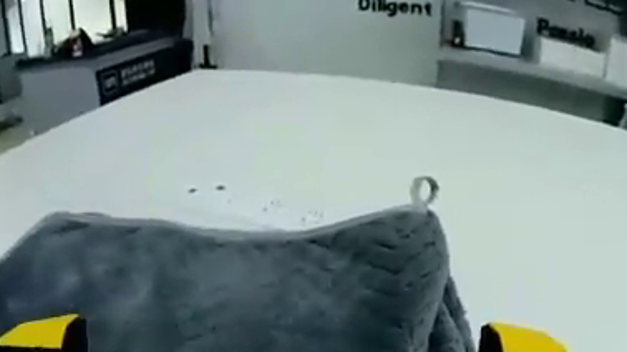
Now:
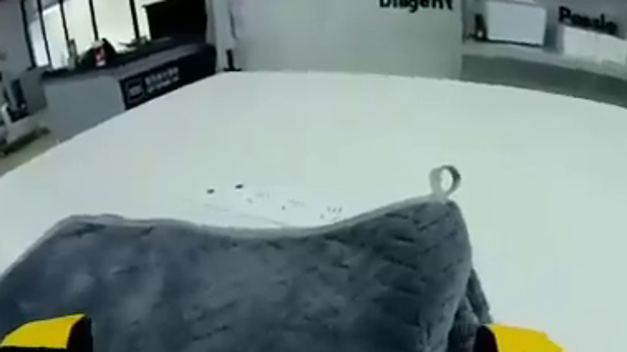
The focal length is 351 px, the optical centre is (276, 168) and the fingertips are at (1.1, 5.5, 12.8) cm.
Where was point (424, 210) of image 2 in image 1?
[406, 219]
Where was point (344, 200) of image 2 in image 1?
[324, 204]
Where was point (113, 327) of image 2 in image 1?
[106, 327]
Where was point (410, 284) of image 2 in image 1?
[393, 289]
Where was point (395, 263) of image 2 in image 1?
[377, 268]
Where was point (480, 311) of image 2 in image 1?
[456, 315]
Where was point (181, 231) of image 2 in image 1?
[167, 231]
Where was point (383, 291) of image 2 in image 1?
[367, 294]
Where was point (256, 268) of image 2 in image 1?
[243, 270]
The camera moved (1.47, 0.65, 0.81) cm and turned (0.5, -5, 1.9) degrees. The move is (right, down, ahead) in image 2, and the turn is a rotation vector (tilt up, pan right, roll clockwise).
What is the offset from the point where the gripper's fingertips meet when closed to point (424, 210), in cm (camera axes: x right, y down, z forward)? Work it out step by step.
Match in image 1: (406, 219)
Lens distortion: too large to triangulate
Estimated depth ≈ 21.7 cm
Right of the camera ≈ 9.8 cm
Down from the camera ≈ 2.8 cm
From the fingertips = (right, down, depth) - fingertips = (9.8, 2.8, 21.7) - (1.1, 5.5, 12.8) = (8.7, -2.7, 8.9) cm
Would closing now pinch that exact spot? no
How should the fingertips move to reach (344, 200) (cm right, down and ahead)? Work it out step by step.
Match in image 1: (324, 204)
Lens distortion: small
Corrected for the turn = (324, 204) rotated by (-0.5, 5, -1.9) degrees = (357, 206)
Shift in x = 357 - 344 = 13 px
Pixels from centre = 357 - 276 = 81 px
Depth = (focal length × move right - pixels from centre × move ahead) / shift = (351 × 1.47 - 81 × 0.81) / 13 = (515.97 - 65.61) / 13 = 450.36 / 13 = 34.6 cm
Right of the camera = (x - centre x) × depth / focal length = (344 - 276) × 34.6 / 351 = 6.7 cm
Down from the camera = (y - centre y) × depth / focal length = (200 - 168) × 34.6 / 351 = 3.2 cm
From the fingertips = (right, down, depth) - fingertips = (6.7, 3.2, 34.6) - (1.1, 5.5, 12.8) = (5.6, -2.3, 21.8) cm
Would closing now pinch that exact spot? no
